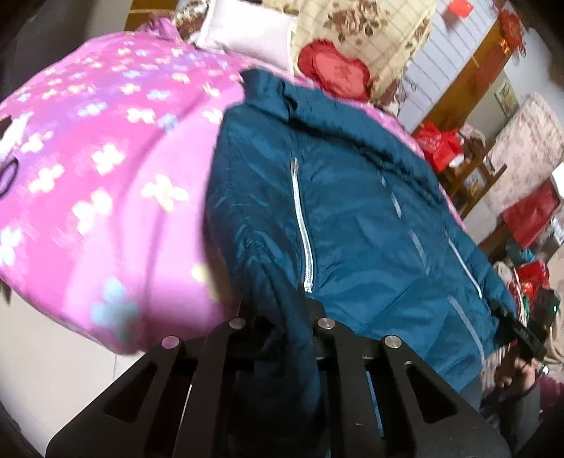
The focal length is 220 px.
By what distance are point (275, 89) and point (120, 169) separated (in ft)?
0.914

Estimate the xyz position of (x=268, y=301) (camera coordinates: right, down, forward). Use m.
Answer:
(-0.005, 0.030, 0.089)

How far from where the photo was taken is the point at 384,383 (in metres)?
0.053

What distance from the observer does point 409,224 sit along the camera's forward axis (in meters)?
0.279

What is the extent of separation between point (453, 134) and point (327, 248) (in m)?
1.623

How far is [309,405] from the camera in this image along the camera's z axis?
5.3cm

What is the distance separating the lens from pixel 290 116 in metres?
0.285

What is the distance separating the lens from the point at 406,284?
181mm

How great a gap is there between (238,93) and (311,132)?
18.9 cm

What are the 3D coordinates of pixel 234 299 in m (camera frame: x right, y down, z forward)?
(-0.031, 0.048, 0.143)

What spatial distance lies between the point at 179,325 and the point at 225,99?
355 mm

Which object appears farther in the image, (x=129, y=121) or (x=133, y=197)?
(x=129, y=121)

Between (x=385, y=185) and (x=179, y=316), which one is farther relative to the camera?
(x=385, y=185)

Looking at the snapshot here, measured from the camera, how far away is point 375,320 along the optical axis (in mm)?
147

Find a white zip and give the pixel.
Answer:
(303, 229)

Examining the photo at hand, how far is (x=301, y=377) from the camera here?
0.060 metres

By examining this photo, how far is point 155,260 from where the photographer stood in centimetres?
13.2

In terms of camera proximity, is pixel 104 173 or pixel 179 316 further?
pixel 104 173
